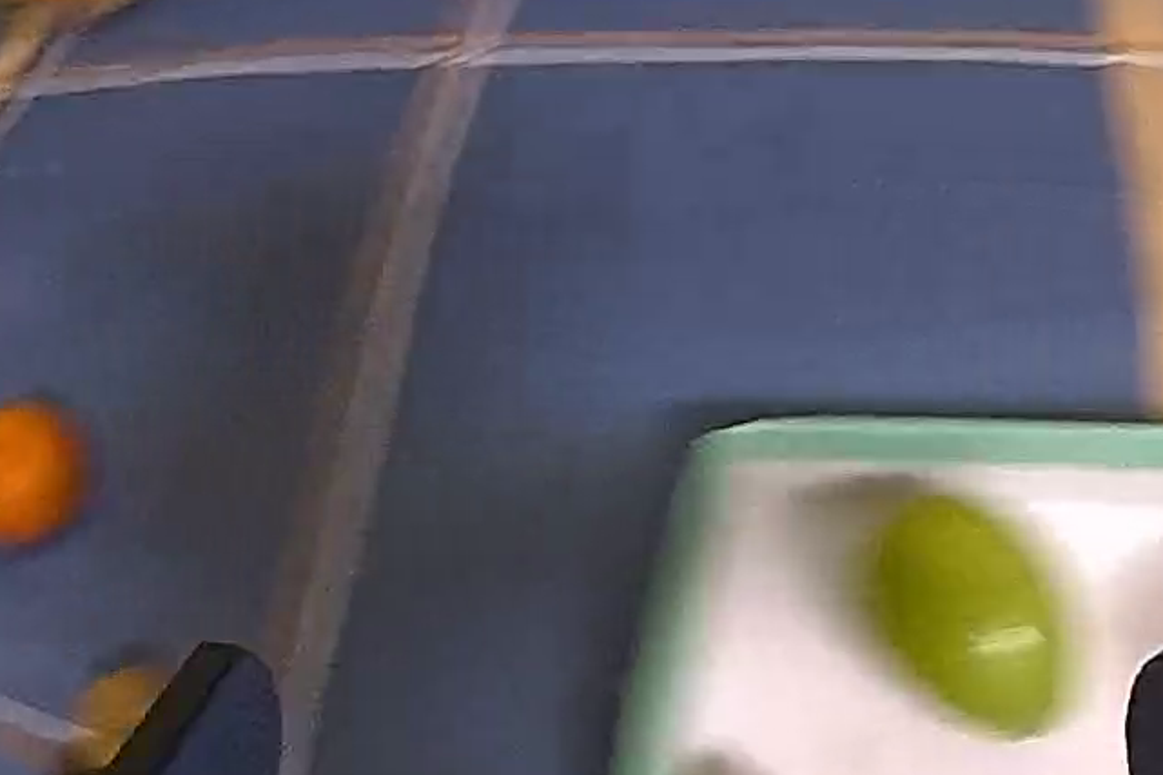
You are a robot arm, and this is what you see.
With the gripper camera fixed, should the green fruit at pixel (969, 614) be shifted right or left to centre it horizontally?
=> left
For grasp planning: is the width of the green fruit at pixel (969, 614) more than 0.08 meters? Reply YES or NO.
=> NO
